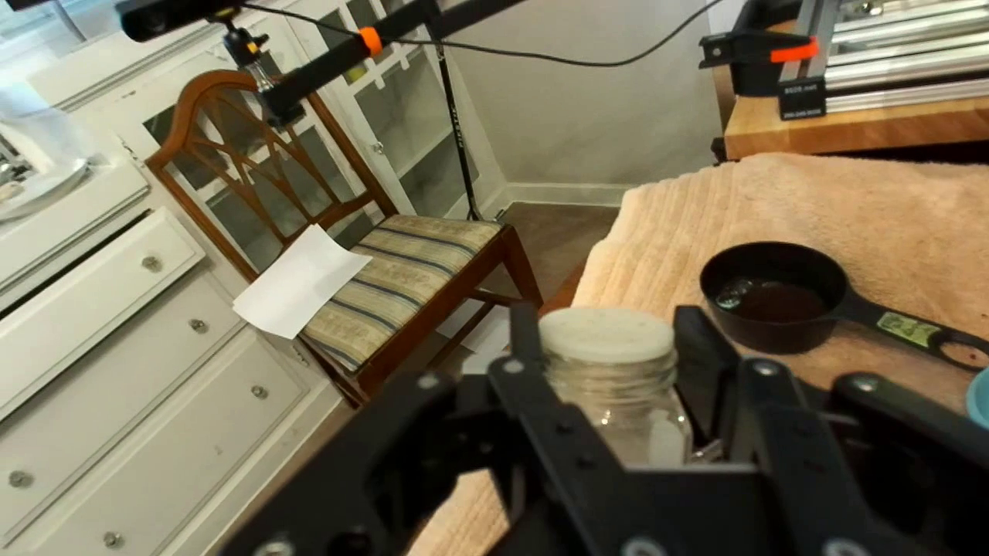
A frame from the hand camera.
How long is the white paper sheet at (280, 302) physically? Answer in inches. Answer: Judging from the image, the white paper sheet at (280, 302) is about 11.2 inches long.
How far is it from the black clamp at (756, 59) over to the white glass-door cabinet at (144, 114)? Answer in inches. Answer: The estimated distance from the white glass-door cabinet at (144, 114) to the black clamp at (756, 59) is 48.9 inches.
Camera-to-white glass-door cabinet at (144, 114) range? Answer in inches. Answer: From where the picture was taken, the white glass-door cabinet at (144, 114) is about 48.9 inches away.
